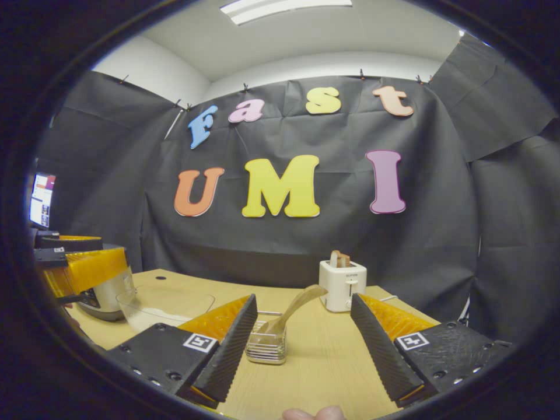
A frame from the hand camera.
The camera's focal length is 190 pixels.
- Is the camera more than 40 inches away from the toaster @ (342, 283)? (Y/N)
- N.
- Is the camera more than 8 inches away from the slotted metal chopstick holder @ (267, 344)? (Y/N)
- Y.
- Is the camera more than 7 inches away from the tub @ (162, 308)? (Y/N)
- Y.
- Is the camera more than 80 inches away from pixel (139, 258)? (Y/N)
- N.
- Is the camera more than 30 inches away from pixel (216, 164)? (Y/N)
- Y.
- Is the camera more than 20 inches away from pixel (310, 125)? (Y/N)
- Y.
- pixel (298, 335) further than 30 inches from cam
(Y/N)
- N.
